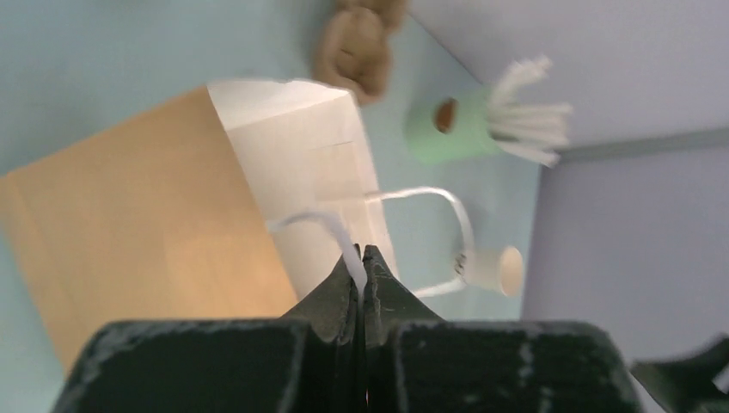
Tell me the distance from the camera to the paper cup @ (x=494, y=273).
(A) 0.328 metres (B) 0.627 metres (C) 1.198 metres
(B) 0.627 metres
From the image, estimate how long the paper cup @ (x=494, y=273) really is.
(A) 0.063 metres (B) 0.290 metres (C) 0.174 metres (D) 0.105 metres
(D) 0.105 metres
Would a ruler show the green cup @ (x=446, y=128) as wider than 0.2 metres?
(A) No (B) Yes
(A) No
